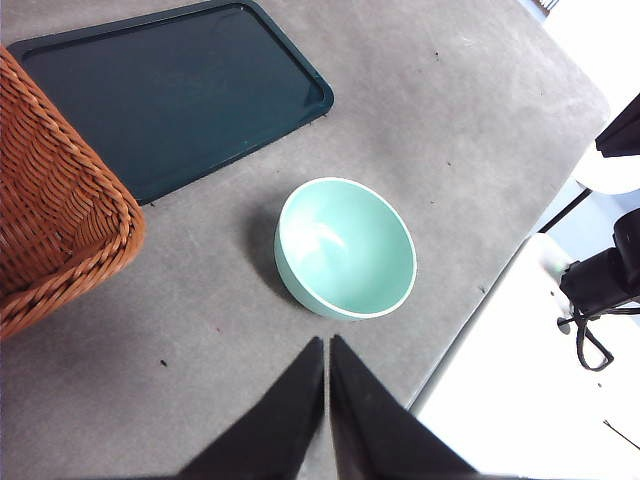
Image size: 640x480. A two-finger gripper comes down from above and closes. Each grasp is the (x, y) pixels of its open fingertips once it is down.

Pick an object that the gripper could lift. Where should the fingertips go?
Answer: [[261, 193], [309, 236]]

